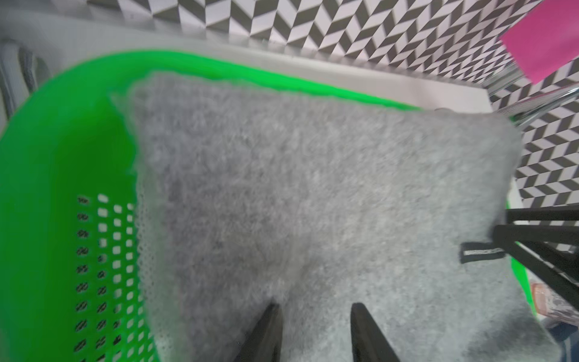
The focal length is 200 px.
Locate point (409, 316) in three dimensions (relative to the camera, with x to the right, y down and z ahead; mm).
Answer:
(83, 91, 150)

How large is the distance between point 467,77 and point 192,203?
0.690 m

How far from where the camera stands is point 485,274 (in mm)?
184

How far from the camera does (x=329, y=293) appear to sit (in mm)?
119

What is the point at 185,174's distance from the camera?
9.2 cm

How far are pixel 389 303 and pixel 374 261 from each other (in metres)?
0.033

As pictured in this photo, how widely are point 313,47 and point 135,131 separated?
300 millimetres

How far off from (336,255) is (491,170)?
156mm

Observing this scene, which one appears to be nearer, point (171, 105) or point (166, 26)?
point (171, 105)

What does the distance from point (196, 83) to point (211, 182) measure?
43mm

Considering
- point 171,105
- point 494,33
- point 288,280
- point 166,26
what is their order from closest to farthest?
point 171,105
point 288,280
point 166,26
point 494,33

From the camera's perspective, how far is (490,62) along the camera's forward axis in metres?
0.472

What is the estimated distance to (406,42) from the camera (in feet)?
1.139

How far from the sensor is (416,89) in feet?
1.379

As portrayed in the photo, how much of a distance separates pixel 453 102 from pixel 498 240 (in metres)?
0.429

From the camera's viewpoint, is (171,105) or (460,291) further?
(460,291)

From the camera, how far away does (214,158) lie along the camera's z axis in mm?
97

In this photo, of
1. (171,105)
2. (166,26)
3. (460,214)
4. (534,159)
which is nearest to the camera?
(171,105)

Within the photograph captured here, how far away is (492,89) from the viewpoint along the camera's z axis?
556 millimetres

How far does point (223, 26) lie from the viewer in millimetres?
247

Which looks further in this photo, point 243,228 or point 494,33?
point 494,33

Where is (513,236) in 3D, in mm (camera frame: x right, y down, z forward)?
(174, 38, 162)

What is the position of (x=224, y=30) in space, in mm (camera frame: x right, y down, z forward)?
(-89, -181, 251)
